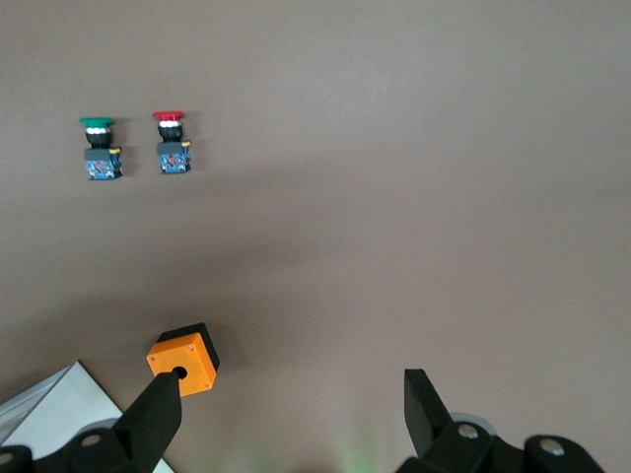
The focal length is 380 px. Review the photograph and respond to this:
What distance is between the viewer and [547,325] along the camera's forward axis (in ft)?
2.041

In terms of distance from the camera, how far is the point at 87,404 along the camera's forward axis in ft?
1.848

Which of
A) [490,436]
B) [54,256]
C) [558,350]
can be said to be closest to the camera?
[490,436]

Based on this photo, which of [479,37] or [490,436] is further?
[479,37]

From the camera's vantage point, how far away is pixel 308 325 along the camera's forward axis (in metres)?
0.601

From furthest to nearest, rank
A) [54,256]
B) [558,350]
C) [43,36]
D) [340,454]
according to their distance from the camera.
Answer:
[340,454], [558,350], [54,256], [43,36]

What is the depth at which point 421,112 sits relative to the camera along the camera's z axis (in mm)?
518

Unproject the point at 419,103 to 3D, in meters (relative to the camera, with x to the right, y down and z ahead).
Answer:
(0.138, -0.182, 0.515)

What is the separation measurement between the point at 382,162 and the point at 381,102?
79 millimetres

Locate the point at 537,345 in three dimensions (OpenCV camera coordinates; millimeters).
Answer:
(367, 179, 632)

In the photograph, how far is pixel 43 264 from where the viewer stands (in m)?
0.552

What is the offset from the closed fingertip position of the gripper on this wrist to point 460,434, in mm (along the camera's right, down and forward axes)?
(50, -6, -61)

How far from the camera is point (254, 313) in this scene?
0.591 meters

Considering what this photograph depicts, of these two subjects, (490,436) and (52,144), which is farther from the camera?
(52,144)

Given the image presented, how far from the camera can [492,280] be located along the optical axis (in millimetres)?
594

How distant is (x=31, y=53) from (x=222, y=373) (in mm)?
517

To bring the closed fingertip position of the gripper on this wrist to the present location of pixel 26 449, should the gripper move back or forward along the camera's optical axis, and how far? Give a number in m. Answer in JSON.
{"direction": "back", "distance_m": 0.062}

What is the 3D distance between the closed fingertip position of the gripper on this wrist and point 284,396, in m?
0.518

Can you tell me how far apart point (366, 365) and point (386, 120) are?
0.385 meters

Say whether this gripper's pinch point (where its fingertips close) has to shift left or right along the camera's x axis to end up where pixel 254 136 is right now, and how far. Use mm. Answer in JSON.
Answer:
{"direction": "left", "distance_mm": 74}

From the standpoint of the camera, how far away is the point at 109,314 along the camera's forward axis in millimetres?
579

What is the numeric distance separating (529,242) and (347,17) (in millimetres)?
418

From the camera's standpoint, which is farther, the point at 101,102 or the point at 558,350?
the point at 558,350

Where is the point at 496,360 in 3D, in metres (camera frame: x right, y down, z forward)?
(0.300, 0.205, 0.636)

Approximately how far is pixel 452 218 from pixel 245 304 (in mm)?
336

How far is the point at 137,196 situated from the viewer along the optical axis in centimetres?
53.2

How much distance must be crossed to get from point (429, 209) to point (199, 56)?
1.229ft
